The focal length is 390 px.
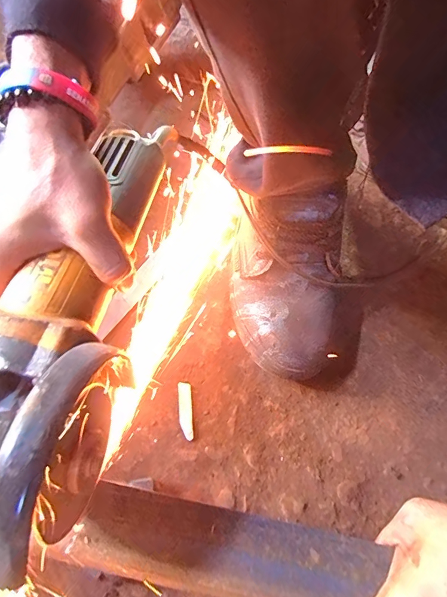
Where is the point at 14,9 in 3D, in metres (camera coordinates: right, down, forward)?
(-0.125, -0.173, 0.235)

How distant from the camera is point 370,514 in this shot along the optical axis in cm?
34.8

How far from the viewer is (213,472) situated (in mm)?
359

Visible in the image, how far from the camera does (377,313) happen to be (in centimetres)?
43.7

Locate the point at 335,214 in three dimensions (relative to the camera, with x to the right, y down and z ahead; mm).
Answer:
(106, -79, 371)

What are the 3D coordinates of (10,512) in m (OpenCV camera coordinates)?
(-0.076, 0.076, 0.140)

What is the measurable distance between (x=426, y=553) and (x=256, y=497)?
0.187 meters

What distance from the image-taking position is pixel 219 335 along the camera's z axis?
0.416m

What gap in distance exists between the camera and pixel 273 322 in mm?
377

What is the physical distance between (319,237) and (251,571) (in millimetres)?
274

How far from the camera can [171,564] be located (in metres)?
0.198

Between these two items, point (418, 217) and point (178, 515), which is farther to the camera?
point (418, 217)

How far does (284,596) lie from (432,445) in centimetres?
25.6

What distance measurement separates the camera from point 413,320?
17.26 inches

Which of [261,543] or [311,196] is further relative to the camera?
[311,196]

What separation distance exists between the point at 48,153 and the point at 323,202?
237 millimetres

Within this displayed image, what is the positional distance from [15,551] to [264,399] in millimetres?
274

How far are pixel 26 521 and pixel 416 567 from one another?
173 millimetres

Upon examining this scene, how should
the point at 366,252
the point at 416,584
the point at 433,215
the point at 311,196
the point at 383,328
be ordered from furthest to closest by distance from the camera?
1. the point at 366,252
2. the point at 383,328
3. the point at 311,196
4. the point at 433,215
5. the point at 416,584

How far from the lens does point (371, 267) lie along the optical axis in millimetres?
467

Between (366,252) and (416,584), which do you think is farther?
(366,252)

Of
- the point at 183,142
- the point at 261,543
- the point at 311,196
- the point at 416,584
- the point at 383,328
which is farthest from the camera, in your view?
the point at 383,328

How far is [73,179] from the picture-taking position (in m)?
0.220
